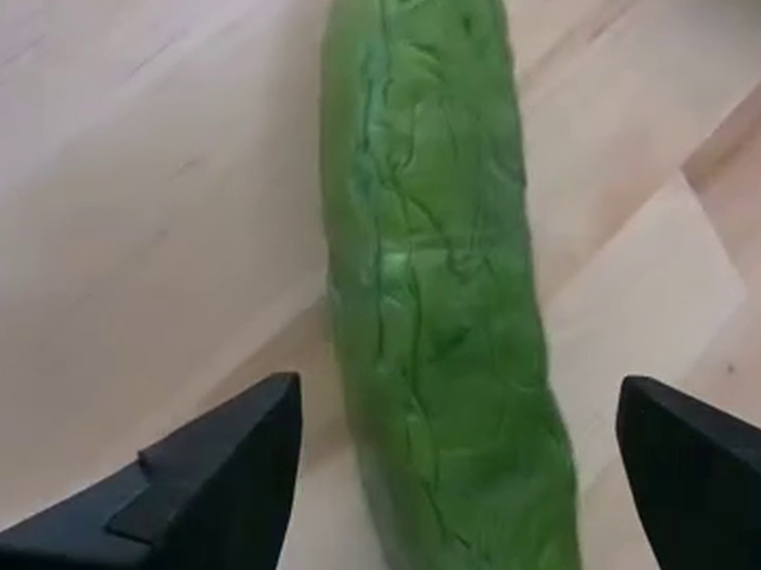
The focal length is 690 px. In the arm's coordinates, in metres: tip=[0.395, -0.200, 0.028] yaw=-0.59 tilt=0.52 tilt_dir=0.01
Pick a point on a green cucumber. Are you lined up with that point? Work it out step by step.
Green cucumber: pixel (438, 326)
Where the gripper would land: (474, 409)
Offset right in the image ≈ -0.007 m
Offset up in the image ≈ 0.014 m
Image right, in the arm's axes = (cos(yaw), sin(yaw)) = (cos(-0.59), sin(-0.59)) = (0.831, -0.556)
Image up, in the arm's axes = (-sin(yaw), cos(yaw)) = (0.556, 0.831)
Move = offset right × image right + offset up × image up = -0.007 × (0.831, -0.556) + 0.014 × (0.556, 0.831) = (0.002, 0.016) m
Goal = tip + move = (0.395, -0.200) + (0.002, 0.016) = (0.397, -0.184) m
Length of the move = √(0.002² + 0.016²) = 0.016 m
Lined up (within 0.02 m)? 0.016 < 0.02, so yes
